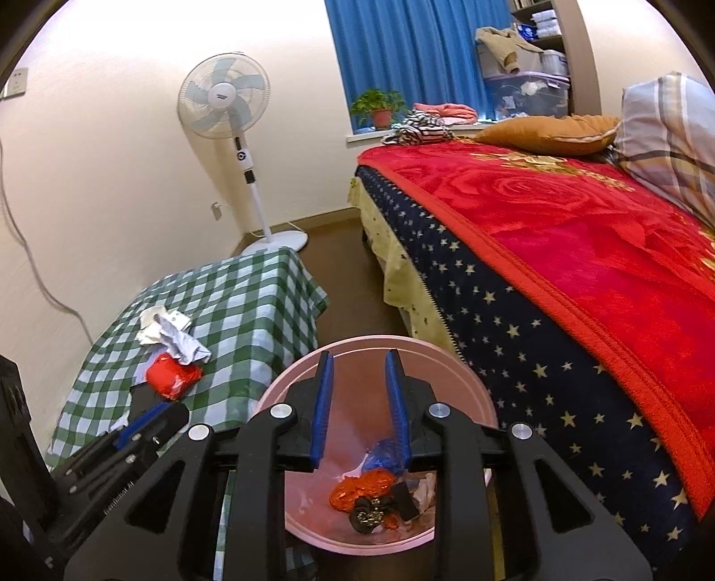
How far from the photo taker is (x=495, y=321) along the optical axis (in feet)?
0.674

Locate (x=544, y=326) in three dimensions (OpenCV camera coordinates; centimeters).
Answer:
(12.4, 2.1, 15.0)

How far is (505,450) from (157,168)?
114.9 cm

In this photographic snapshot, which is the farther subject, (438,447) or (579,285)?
(579,285)

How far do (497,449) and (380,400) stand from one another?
32.7cm

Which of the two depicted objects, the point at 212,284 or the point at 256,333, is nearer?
the point at 256,333

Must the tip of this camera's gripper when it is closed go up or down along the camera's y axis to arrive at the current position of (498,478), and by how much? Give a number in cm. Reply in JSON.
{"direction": "down", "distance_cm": 1.9}

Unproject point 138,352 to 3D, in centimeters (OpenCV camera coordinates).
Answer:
(-40.6, 10.9, 38.3)

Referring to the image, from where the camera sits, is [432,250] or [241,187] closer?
[432,250]

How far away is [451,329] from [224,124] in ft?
4.354

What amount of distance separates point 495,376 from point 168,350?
379 mm

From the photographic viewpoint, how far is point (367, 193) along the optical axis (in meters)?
0.804

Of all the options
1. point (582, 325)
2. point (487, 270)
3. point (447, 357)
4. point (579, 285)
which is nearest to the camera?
point (582, 325)

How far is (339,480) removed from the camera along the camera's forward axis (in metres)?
0.394

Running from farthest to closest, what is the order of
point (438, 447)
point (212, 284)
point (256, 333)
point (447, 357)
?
point (212, 284), point (256, 333), point (447, 357), point (438, 447)

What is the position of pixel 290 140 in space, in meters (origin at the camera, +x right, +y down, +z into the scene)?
(-0.370, -0.853, 1.323)

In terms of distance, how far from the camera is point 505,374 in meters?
0.196

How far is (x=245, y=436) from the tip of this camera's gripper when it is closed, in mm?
72

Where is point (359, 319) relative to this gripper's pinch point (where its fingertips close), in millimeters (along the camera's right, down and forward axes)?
(6, 52, 809)

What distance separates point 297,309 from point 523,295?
417mm

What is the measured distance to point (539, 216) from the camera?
0.752 ft

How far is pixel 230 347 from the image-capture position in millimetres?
346

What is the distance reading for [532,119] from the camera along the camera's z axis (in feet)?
1.738

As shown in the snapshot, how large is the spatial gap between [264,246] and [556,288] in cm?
142.4

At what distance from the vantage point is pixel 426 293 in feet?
1.189

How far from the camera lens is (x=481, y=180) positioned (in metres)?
0.344

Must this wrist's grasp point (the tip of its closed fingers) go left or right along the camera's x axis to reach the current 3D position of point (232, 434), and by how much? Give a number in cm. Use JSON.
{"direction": "left", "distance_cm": 3.9}
